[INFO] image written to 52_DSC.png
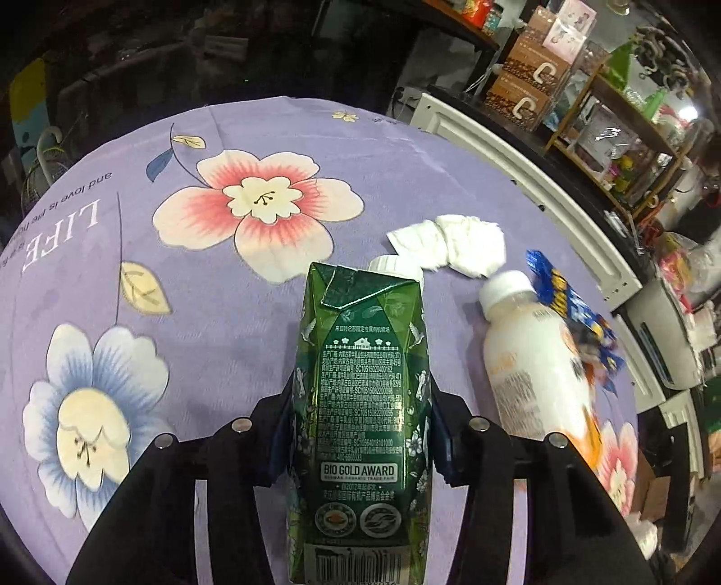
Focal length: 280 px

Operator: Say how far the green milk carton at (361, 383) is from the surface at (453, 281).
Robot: 146 mm.
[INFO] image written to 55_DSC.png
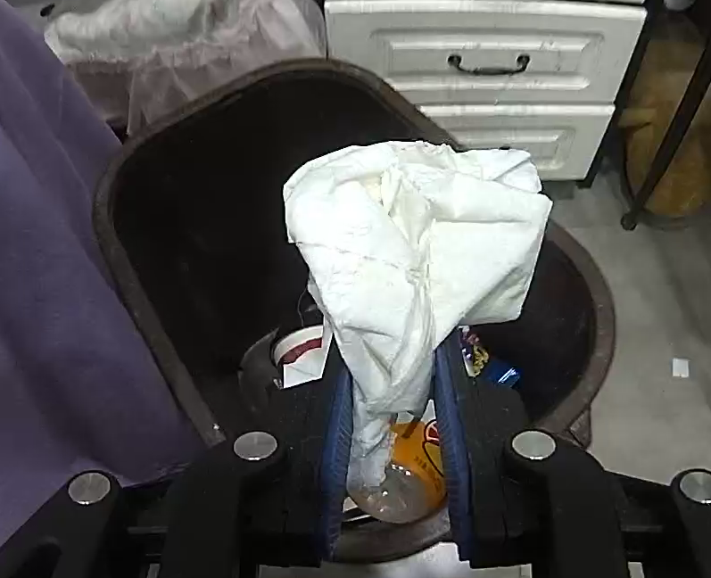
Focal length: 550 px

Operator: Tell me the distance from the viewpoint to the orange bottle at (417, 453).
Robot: 284 mm.
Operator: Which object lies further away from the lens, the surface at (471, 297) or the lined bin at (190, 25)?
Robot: The lined bin at (190, 25).
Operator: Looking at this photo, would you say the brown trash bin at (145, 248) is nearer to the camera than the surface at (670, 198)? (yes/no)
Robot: Yes.
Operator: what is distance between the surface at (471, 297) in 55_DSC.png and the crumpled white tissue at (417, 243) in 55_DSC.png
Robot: 16 mm.
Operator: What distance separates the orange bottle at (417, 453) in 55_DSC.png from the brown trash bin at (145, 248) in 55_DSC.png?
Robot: 218 mm.
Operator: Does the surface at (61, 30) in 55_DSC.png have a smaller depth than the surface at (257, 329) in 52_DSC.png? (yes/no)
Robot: No.
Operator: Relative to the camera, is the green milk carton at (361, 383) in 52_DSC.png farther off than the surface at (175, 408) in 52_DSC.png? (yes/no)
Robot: No.
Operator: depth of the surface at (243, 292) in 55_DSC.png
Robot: 512 mm.
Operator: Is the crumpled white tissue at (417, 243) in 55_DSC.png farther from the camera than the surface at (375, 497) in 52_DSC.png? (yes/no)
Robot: Yes.
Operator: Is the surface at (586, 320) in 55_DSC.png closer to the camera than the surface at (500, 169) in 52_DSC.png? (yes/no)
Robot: Yes.
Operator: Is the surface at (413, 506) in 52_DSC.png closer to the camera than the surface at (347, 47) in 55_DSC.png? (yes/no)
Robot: Yes.
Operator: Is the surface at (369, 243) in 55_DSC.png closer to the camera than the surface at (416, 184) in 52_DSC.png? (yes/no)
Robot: Yes.
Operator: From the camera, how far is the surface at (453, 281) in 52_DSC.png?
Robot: 205 mm.
